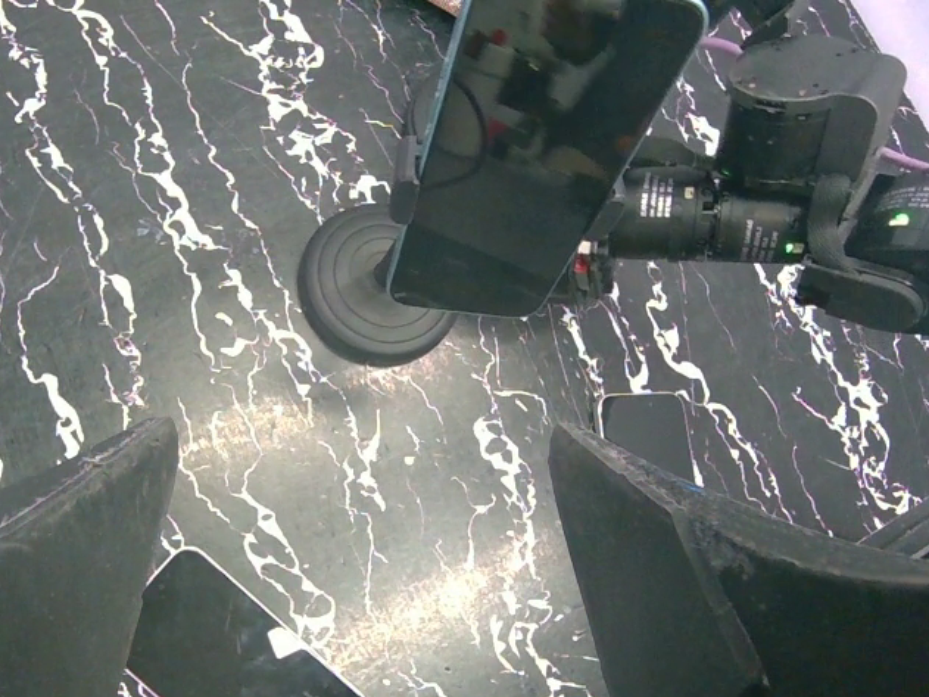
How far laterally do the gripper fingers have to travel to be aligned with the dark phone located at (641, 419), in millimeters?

196mm right or so.

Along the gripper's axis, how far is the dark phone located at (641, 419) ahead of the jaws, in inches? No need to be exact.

7in along the approach axis.

